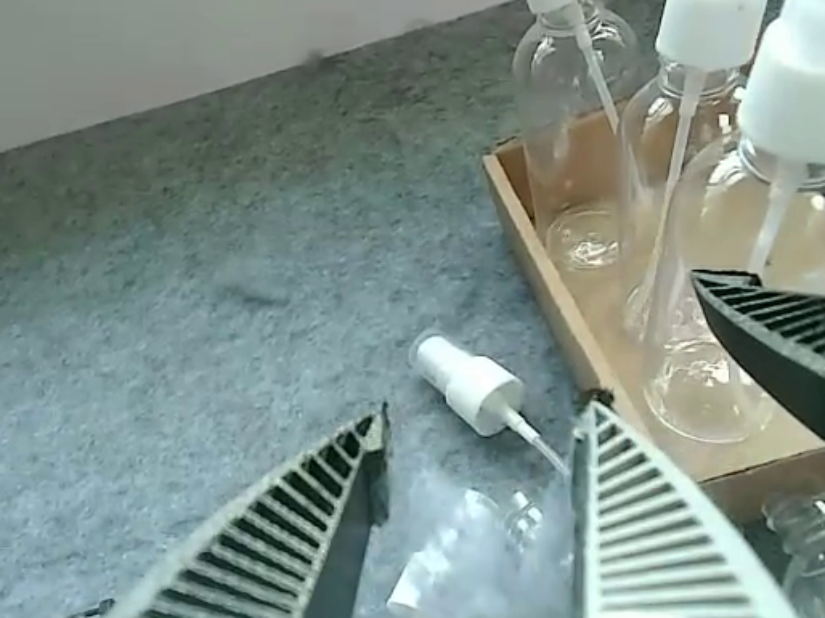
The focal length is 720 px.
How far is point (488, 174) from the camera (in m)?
0.282
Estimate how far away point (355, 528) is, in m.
0.114
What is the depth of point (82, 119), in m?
0.452
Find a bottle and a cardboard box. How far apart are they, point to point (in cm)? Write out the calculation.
Bottle: at (573, 68), depth ≈ 22.5 cm
Cardboard box: at (737, 474), depth ≈ 18.6 cm
Gap across the image ≈ 12.2 cm
Depth gap = 22.5 - 18.6 = 3.9 cm
Total distance = √(gap across the image² + depth gap²) = √(12.2² + 3.9²) = 12.8 cm
